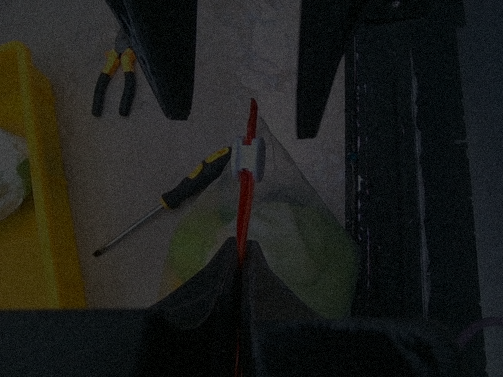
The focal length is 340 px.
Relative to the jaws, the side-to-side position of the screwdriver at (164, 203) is 3.9 inches left.
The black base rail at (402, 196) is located 10.0 inches from the end effector's fingertips.
